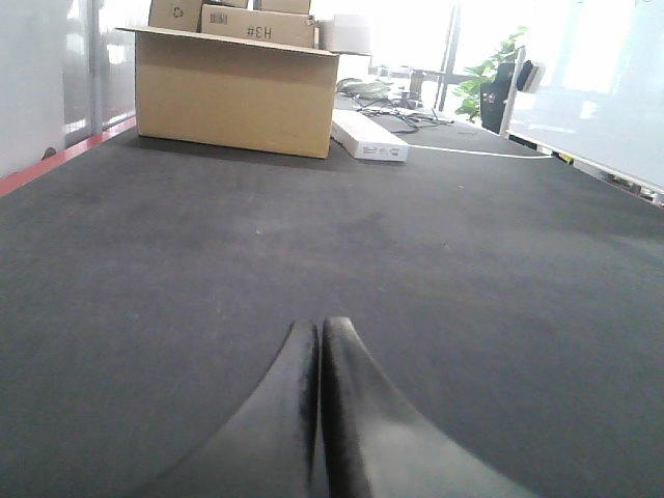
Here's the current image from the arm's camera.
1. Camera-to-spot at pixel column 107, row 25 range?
126.5 centimetres
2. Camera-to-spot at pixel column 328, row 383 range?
9.9 centimetres
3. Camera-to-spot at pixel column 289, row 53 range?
112.6 centimetres
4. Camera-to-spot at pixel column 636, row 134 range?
132.8 centimetres
